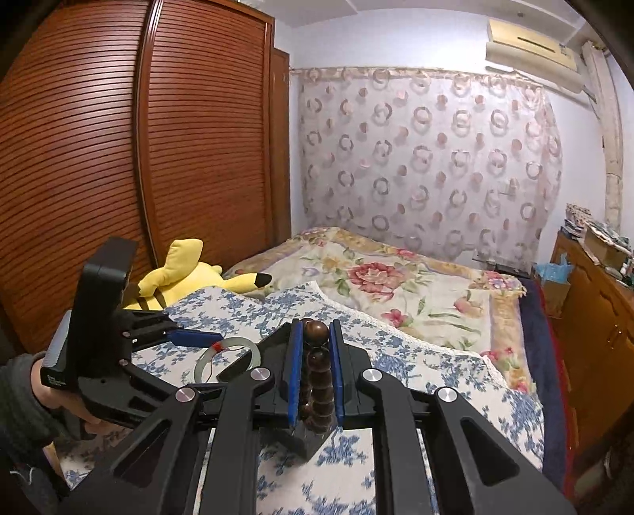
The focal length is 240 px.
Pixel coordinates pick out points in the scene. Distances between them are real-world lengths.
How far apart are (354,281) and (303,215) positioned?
1.502 metres

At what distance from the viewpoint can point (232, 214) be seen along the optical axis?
1127 millimetres

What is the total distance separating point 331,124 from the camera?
188.2 cm

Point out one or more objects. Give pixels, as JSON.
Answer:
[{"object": "slatted wardrobe", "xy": [99, 159]}, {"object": "dark brown wooden bead bracelet", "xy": [317, 376]}, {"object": "bangle", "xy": [246, 349]}]

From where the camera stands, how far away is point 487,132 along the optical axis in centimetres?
128.3

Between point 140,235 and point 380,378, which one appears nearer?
point 380,378

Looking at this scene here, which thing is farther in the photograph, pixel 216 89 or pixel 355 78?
pixel 355 78

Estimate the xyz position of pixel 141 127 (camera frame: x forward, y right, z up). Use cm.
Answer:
(58.8, -61.4, 49.1)

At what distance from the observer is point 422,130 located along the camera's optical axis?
1.554 m

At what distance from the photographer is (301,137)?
6.767ft

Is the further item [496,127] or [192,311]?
[496,127]

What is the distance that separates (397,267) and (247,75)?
1.252 m

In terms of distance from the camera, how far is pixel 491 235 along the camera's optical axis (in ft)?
5.133

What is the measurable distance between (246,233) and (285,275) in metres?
0.375

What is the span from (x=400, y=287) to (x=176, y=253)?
880mm

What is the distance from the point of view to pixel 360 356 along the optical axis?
9.4 cm

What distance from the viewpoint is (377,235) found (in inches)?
82.83

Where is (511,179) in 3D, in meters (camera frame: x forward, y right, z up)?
(1.314, 1.478, 0.663)
